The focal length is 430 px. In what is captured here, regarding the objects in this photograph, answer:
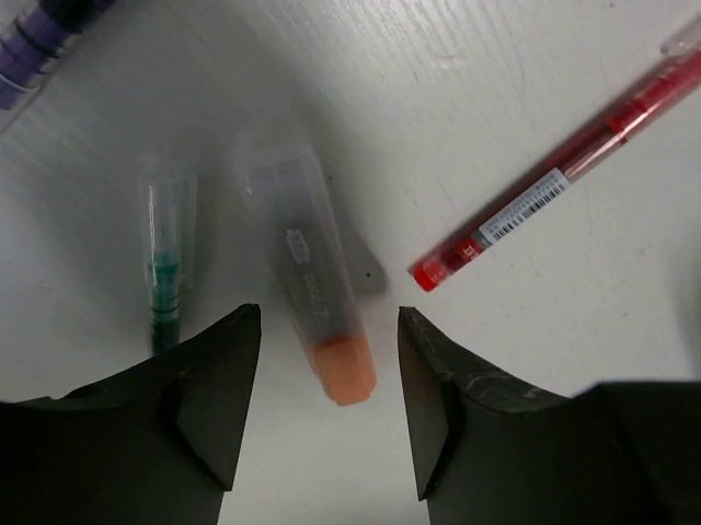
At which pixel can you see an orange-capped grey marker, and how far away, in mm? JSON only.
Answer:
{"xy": [315, 295], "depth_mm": 144}

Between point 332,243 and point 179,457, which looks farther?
point 332,243

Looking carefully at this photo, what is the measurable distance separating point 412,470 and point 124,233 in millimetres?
235

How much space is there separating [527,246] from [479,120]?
2.31 inches

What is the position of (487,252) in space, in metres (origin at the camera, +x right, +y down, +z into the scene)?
(0.054, -0.005, 0.158)

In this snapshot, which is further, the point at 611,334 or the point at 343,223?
the point at 611,334

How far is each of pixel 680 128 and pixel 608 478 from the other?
0.144 metres

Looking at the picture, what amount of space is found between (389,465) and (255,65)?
24.3 cm

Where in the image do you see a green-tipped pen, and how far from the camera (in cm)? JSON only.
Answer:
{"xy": [165, 268], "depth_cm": 13.3}

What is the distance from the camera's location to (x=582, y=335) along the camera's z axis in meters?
0.205

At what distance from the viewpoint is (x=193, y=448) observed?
8.5 centimetres

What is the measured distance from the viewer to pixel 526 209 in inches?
5.45

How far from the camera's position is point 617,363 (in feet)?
0.752

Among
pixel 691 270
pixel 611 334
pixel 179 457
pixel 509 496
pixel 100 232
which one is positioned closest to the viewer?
pixel 509 496

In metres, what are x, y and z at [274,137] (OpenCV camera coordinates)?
(-0.018, -0.035, 0.116)

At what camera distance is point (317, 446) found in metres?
0.235

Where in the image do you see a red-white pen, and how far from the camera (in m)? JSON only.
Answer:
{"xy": [553, 188], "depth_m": 0.135}

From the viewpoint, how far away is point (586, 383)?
23.9 cm

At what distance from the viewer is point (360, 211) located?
13.7 cm

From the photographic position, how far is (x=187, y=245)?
13.4 cm
